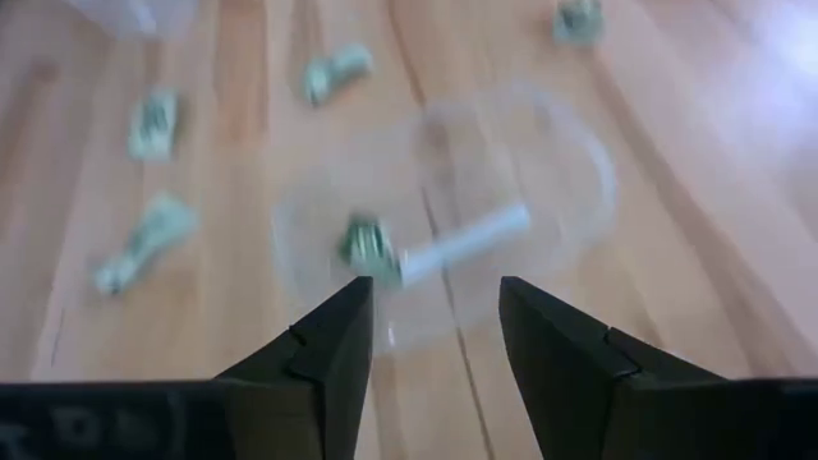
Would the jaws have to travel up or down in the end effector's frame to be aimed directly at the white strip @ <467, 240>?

down

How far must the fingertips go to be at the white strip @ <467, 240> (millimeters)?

112 millimeters

